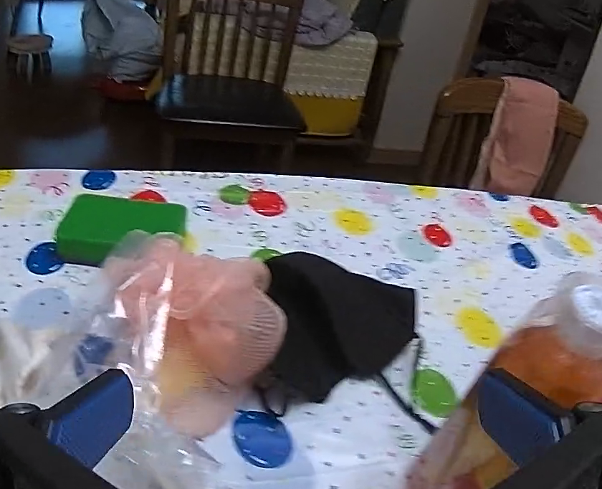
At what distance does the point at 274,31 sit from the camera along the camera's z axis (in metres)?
1.734

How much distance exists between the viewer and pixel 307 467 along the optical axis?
1.075ft

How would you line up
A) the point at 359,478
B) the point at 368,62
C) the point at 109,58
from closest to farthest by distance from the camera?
the point at 359,478 → the point at 368,62 → the point at 109,58

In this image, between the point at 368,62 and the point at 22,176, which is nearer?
the point at 22,176

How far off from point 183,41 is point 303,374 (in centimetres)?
158.6

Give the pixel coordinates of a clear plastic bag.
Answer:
(147, 335)

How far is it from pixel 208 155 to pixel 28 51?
1.475 m

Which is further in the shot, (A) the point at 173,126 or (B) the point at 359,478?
(A) the point at 173,126

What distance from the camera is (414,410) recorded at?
380mm

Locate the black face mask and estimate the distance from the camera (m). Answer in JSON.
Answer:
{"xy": [341, 324], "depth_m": 0.396}

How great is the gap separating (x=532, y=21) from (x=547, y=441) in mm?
3973

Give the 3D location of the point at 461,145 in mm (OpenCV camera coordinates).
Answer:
(358, -222, 1155)

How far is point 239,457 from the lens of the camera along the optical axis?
0.324 meters

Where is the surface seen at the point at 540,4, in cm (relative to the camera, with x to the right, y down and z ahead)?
(171.9, -172.7, 332.3)

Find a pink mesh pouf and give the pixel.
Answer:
(212, 313)

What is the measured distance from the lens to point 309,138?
2.074 metres

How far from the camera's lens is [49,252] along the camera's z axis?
44.3 centimetres

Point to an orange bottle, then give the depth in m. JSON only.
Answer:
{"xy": [563, 356], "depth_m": 0.215}

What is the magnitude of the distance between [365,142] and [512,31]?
1868mm

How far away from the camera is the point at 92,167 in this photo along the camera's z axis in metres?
1.918

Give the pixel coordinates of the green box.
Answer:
[122,224]

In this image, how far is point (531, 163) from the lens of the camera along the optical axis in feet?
3.834

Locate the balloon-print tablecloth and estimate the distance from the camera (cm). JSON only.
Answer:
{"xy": [491, 227], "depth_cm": 62.2}
